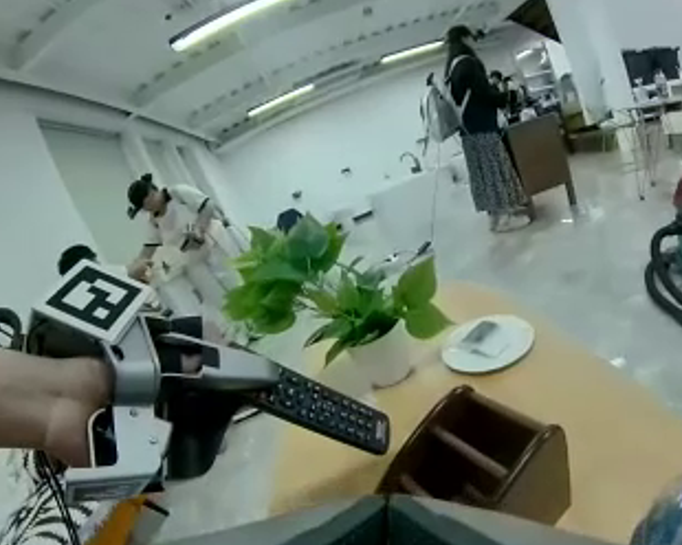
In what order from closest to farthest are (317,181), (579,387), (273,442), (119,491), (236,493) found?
(119,491) → (579,387) → (236,493) → (273,442) → (317,181)

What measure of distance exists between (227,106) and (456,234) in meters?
4.062

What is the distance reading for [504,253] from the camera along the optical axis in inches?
79.88

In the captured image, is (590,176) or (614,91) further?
(614,91)

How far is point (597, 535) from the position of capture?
0.173 m

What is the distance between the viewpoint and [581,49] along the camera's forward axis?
3616 millimetres

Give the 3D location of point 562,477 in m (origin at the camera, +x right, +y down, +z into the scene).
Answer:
(0.171, 0.157, 0.193)

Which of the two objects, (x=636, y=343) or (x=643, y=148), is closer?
(x=636, y=343)

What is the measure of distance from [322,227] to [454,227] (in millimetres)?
2896

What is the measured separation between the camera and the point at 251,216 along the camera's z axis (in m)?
5.517

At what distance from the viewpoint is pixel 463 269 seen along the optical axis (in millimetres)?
2111

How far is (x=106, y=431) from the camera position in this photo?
180 millimetres

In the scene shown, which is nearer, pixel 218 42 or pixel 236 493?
pixel 236 493

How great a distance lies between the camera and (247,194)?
5507mm

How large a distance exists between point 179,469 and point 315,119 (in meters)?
5.719

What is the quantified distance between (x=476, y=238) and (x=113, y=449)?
272.2cm

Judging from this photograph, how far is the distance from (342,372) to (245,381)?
0.406 meters

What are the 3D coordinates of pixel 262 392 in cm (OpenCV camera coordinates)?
(-6.8, 9.9, 26.7)

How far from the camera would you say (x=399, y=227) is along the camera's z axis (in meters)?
3.764

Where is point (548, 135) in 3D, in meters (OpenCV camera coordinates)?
(1.518, -1.096, 2.190)

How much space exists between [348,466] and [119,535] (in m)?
1.068

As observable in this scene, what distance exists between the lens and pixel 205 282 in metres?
2.775

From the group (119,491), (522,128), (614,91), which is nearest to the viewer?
(119,491)
